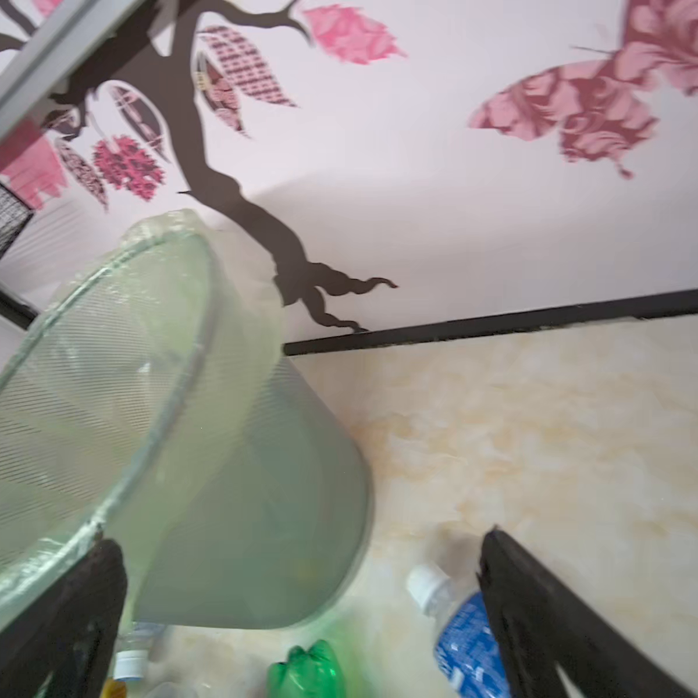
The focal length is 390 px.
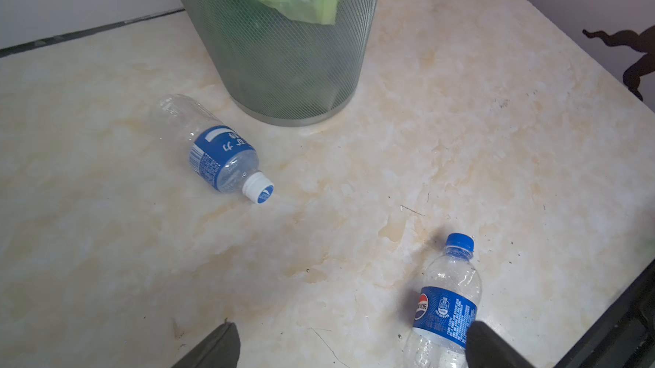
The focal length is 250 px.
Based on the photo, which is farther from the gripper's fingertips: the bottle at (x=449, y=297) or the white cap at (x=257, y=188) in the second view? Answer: white cap
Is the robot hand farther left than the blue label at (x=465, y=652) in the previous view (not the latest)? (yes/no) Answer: yes
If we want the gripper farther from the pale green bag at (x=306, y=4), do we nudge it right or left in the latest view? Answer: right
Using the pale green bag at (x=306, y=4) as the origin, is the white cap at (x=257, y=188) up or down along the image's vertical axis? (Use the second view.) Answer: down
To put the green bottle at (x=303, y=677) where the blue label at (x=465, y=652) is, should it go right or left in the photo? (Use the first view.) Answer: right
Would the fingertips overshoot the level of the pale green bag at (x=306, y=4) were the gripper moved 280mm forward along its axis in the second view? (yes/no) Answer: yes
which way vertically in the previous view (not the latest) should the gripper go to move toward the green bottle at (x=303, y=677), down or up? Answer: down
